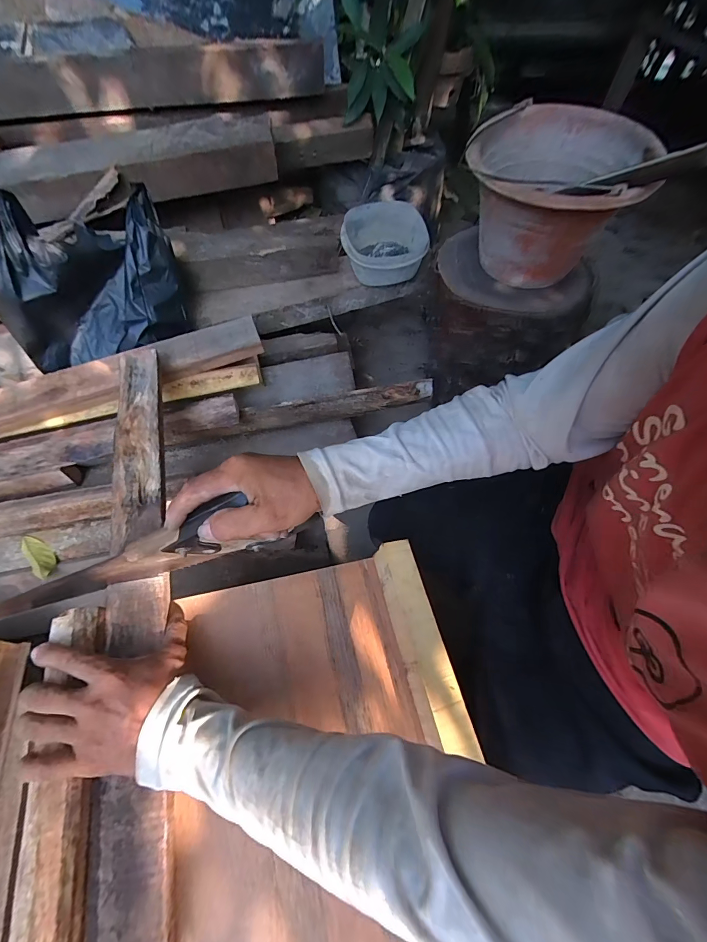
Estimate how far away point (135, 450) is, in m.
0.533
